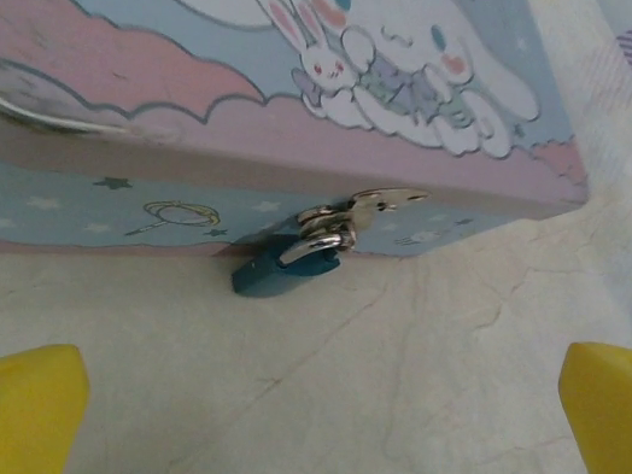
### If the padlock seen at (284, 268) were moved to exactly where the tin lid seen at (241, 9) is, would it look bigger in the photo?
yes

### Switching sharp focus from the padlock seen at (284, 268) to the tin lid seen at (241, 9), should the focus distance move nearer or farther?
nearer

